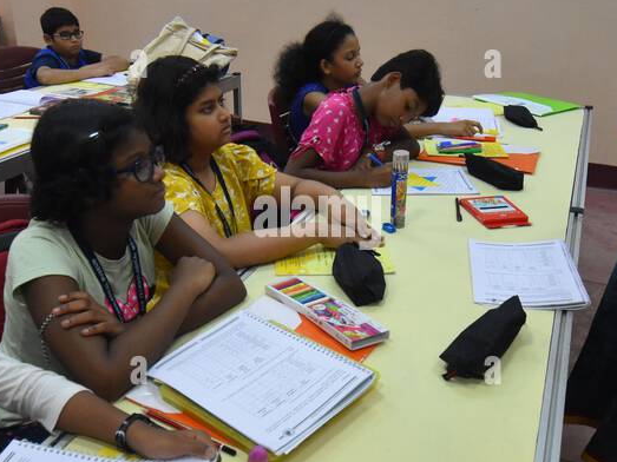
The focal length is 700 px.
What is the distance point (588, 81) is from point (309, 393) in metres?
3.77

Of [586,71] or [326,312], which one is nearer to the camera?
[326,312]

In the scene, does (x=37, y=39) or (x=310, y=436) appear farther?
(x=37, y=39)

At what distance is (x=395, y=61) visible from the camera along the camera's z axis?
2.43 metres

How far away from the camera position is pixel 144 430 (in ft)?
3.40

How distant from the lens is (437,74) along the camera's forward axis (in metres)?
2.46

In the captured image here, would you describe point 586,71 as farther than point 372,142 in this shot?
Yes

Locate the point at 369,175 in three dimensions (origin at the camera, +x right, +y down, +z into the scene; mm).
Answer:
(209, -184, 2389)

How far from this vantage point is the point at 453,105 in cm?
349

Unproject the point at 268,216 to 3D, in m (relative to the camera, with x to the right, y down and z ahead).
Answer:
(-0.12, -0.04, 2.18)

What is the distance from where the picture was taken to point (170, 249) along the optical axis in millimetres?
1636

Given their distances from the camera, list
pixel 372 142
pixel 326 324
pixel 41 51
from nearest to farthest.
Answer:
pixel 326 324
pixel 372 142
pixel 41 51

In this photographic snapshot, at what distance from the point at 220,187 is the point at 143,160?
1.91 feet

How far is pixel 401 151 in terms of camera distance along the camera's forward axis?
7.05 ft

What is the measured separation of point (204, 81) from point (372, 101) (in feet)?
2.95

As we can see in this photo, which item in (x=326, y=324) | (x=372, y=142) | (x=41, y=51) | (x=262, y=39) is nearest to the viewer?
(x=326, y=324)

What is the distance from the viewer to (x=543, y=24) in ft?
14.2

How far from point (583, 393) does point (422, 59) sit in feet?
4.15

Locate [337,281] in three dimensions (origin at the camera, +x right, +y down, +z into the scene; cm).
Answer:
(7, 12, 161)

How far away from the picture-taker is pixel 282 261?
176 cm

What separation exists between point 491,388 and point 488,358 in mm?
54

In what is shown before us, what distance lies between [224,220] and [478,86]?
317 cm

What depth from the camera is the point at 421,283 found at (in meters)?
1.64
